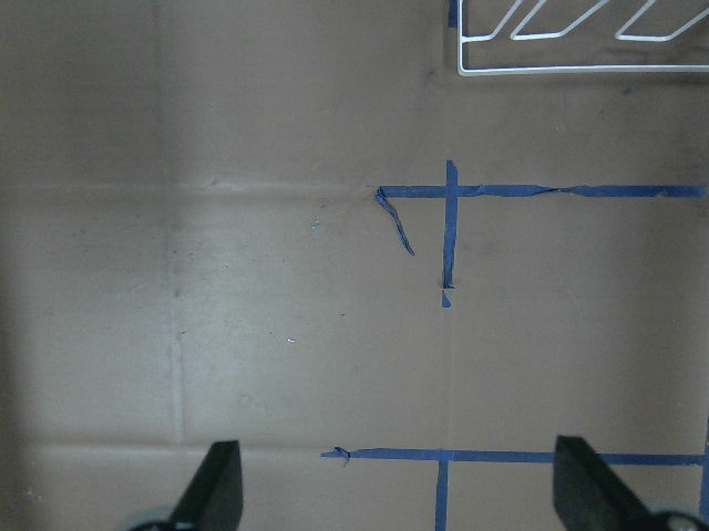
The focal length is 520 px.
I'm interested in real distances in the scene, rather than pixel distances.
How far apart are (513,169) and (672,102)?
14.2 centimetres

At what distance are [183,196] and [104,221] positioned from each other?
77mm

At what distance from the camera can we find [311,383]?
474 mm

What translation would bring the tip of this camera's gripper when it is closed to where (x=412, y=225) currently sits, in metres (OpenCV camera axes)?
(0.037, -0.093, 0.292)

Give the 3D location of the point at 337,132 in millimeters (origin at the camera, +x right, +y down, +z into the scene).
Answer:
(-17, -116, 445)

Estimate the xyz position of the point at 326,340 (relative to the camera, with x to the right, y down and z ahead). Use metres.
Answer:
(-0.028, 0.068, 0.468)

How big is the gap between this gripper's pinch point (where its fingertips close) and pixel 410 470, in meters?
0.35

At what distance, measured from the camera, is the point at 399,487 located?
48.2cm

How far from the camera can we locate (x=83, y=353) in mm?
481

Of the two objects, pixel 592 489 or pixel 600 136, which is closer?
pixel 592 489

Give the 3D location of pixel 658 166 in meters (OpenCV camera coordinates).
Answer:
(0.256, -0.084, 0.436)

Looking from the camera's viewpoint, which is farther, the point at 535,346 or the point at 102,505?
the point at 102,505

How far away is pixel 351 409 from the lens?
0.47 m

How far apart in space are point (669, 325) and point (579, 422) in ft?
0.38

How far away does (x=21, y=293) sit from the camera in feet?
1.56

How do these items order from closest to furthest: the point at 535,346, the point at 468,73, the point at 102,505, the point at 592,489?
the point at 592,489 < the point at 468,73 < the point at 535,346 < the point at 102,505

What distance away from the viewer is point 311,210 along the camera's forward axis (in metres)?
0.46

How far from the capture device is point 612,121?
0.43 metres

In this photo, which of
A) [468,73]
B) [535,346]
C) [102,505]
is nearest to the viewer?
[468,73]

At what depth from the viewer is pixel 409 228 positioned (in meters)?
0.45

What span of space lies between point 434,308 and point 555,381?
127 mm

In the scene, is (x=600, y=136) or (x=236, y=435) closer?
(x=600, y=136)

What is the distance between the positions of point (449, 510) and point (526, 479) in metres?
0.08

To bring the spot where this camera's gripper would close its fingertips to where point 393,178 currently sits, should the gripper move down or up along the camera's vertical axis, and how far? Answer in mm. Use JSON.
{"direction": "up", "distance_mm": 133}

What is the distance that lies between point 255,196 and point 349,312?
13.3 centimetres

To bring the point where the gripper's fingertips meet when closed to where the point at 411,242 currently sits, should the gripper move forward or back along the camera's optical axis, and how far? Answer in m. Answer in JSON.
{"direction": "forward", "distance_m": 0.294}

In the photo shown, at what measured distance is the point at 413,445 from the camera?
476 mm
